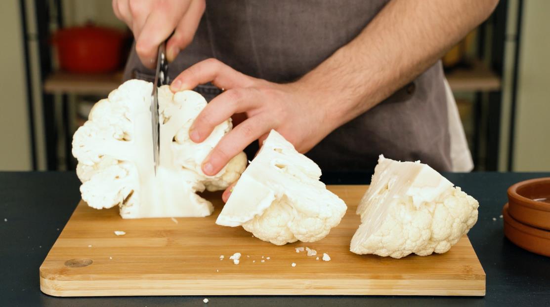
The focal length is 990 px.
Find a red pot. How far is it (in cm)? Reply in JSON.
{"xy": [89, 49], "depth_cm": 189.0}
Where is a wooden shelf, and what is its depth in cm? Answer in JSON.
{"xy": [113, 81], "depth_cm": 191.5}
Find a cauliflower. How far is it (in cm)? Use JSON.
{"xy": [132, 155], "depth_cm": 99.0}
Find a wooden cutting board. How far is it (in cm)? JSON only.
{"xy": [208, 274], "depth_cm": 85.5}
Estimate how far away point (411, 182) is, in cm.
89.2
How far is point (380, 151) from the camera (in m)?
1.232
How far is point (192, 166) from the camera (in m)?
0.987
